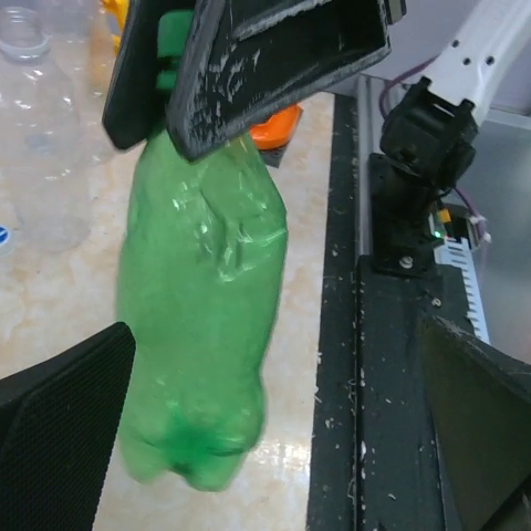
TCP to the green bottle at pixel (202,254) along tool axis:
1.4 cm
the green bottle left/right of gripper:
Left
